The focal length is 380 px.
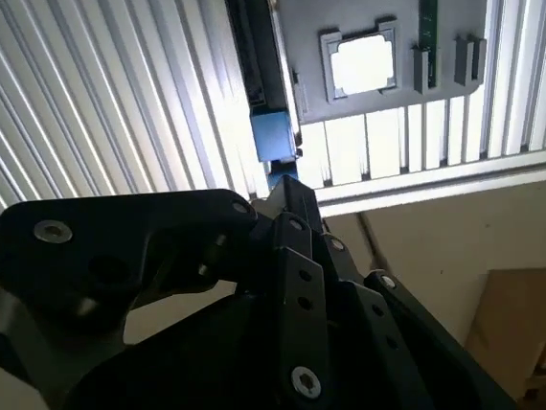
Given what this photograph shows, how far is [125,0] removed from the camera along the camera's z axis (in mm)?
309

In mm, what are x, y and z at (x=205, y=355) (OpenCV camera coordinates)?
(-12, 28, 68)

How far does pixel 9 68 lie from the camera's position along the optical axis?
0.336 metres

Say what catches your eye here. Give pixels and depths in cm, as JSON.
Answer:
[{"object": "disk", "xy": [272, 137], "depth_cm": 20.2}]

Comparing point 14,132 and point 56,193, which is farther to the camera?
point 56,193

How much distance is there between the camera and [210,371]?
0.066m

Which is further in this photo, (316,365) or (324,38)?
(324,38)

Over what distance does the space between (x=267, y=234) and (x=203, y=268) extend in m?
0.022

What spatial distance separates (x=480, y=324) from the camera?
1.510 meters

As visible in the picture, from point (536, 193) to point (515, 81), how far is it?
1.143 meters

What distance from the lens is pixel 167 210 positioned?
0.311 feet

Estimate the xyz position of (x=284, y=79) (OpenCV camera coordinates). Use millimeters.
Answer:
(6, -63, 193)

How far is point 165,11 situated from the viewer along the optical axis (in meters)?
0.313

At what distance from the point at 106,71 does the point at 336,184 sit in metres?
0.241

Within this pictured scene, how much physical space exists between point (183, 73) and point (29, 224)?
0.293 metres

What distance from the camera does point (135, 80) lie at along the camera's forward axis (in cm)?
34.3

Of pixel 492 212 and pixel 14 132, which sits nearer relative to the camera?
pixel 14 132

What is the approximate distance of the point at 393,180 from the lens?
0.389m
